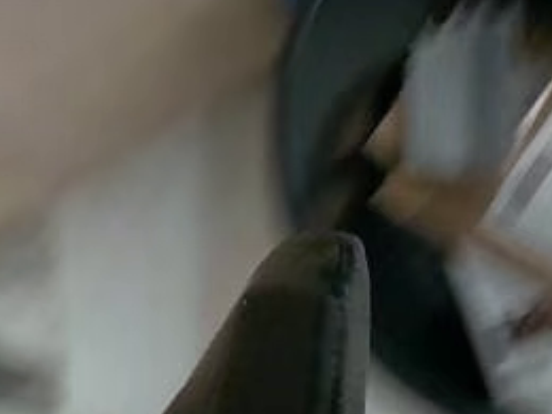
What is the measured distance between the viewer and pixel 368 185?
51.0cm

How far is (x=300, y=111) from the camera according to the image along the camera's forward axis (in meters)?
0.405

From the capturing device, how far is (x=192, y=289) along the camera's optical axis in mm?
665

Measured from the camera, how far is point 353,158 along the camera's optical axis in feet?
1.667

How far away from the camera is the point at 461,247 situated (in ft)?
1.559

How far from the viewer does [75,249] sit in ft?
2.272

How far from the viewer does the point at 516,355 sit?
42.0 centimetres

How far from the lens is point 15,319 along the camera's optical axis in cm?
71.5

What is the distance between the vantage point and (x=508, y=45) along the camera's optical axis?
48.8cm

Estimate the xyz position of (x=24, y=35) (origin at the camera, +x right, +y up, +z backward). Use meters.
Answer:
(-0.112, 0.078, -0.409)
